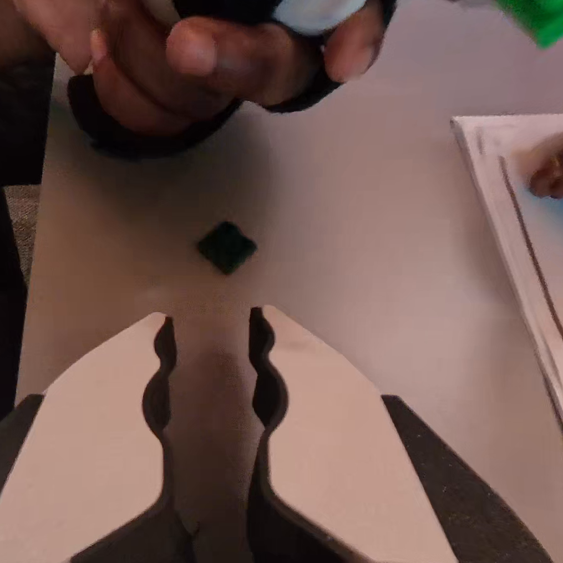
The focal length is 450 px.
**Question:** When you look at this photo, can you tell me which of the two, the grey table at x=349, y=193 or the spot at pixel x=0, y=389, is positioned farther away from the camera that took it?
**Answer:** the spot at pixel x=0, y=389

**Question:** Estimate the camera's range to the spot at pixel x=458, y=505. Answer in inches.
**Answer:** 2.8 in

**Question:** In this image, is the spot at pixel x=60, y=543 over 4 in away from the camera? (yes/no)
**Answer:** no

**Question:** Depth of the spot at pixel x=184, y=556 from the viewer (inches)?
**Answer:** 4.7 in

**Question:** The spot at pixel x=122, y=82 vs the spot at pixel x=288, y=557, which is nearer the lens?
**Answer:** the spot at pixel x=288, y=557

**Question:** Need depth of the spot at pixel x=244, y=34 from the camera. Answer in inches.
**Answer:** 4.6 in

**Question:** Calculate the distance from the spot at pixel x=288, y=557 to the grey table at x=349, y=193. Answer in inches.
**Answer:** 6.1 in

